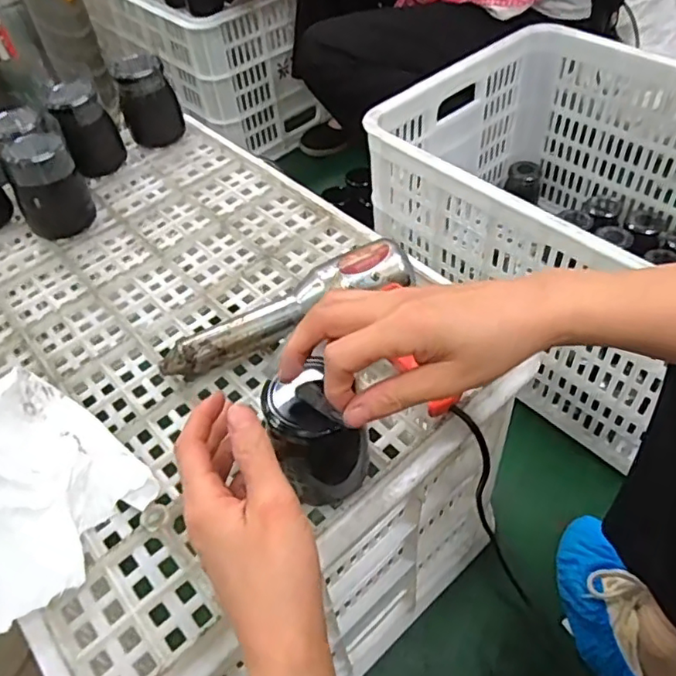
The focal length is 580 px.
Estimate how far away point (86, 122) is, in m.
0.626
